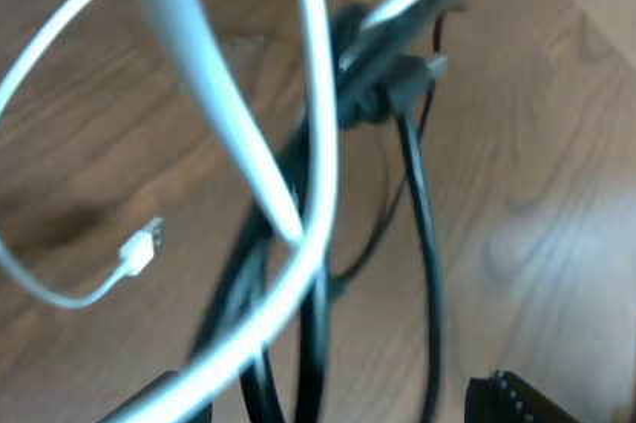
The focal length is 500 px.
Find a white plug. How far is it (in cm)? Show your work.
Pixel: (138, 252)
Edges: (123, 267), (162, 228)
Size in pixels = √((162 - 123)² + (267 - 228)²) = 55 px
Physical size ≈ 2.8 cm
Distance from the camera = focal length · physical size / size in pixels = 500 · 2.8 / 55 = 25.5 cm
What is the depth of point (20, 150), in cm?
23.8
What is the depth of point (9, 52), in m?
0.252
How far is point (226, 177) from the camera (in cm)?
29.1
